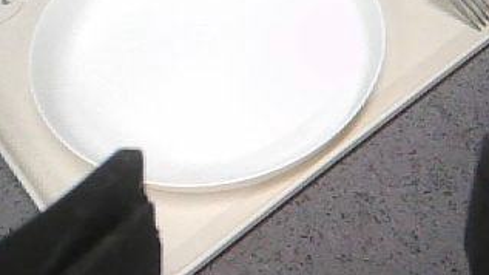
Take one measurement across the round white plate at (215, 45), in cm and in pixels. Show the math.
Actual size ≈ 18.1 cm
Edge pixels: (31, 54), (383, 54)
Size in the image = 383 − 31 = 352 px
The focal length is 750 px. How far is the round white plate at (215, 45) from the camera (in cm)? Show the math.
Depth = focal length × actual size / size in the image = 750 × 18.1 / 352 = 38.6 cm
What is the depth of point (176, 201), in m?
0.35
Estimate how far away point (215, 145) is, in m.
0.37
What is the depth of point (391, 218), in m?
0.34
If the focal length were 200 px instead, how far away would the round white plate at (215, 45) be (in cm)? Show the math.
Depth = focal length × actual size / size in the image = 200 × 18.1 / 352 = 10.3 cm
